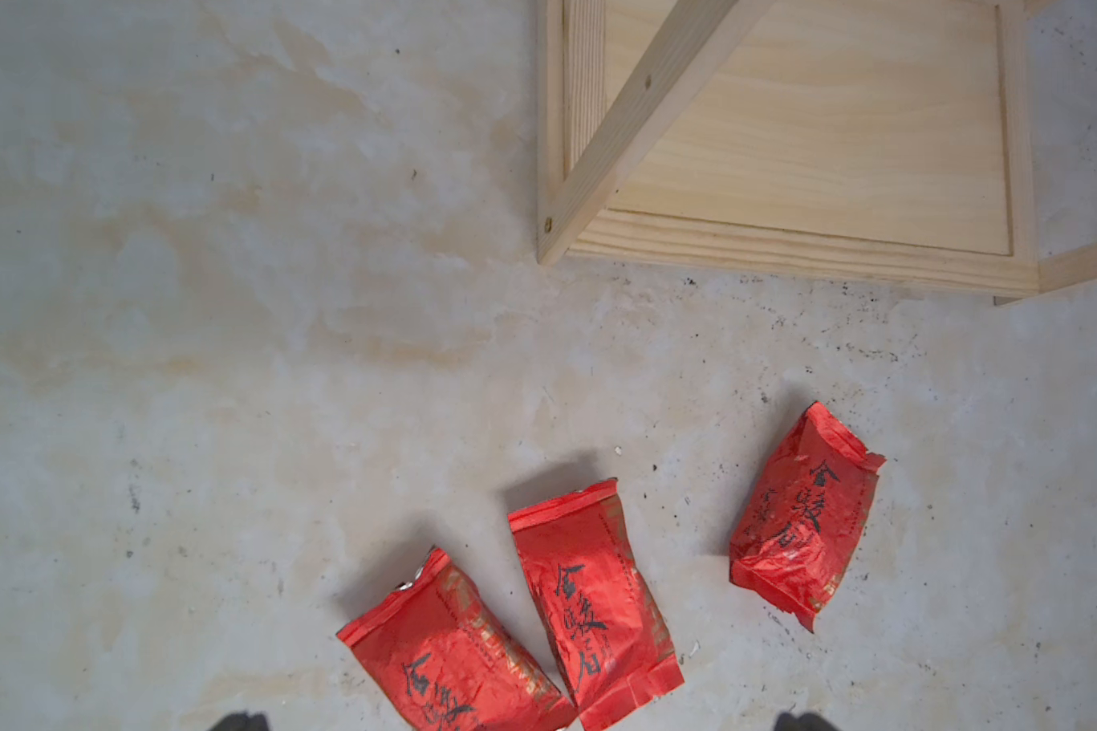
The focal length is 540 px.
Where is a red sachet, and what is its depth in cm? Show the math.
Position in the image: (607, 631)
Opposite edges: (559, 498), (633, 709)
Apparent size = √((633 - 559)² + (709 - 498)²) = 224 px
Real size ≈ 9.9 cm
Distance = focal length × real size / apparent size = 540 × 9.9 / 224 = 23.9 cm
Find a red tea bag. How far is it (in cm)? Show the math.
Position in the image: (805, 517)
Opposite edges: (765, 598), (849, 430)
Apparent size = √((849 - 765)² + (598 - 430)²) = 188 px
Real size ≈ 9.1 cm
Distance = focal length × real size / apparent size = 540 × 9.1 / 188 = 26.1 cm
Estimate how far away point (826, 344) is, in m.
0.304
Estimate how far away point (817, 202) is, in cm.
28.1
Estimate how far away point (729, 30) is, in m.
0.129
